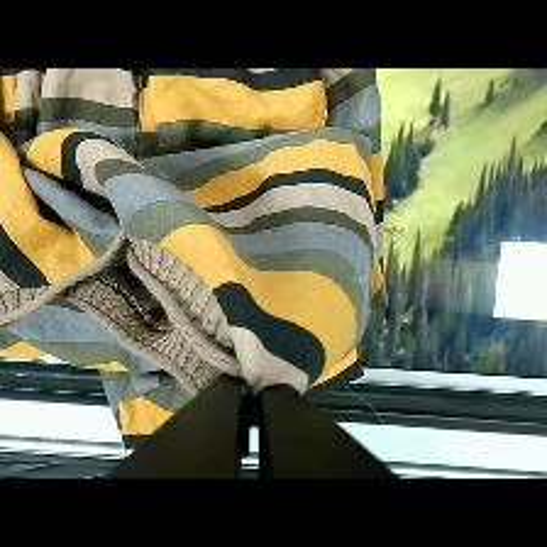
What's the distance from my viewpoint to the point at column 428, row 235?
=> approximately 39.9cm
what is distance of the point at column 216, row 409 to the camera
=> approximately 12.8cm
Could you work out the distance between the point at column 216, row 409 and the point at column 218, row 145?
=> approximately 26.5cm
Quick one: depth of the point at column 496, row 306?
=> approximately 40.7cm
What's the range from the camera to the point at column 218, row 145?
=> approximately 36.0cm
